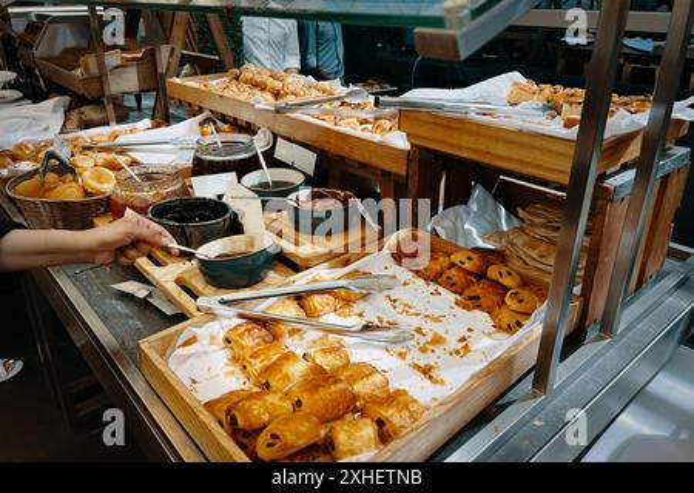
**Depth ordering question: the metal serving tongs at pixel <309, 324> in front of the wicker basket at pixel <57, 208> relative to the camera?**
Yes.

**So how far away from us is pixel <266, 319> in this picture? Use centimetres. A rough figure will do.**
109 cm.

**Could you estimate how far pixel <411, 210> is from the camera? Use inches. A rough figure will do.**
55 in.

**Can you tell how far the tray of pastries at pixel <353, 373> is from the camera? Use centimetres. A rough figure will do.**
99 cm.

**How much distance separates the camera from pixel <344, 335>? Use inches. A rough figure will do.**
43 in.

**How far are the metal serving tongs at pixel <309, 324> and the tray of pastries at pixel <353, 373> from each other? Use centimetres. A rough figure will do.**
12 cm.

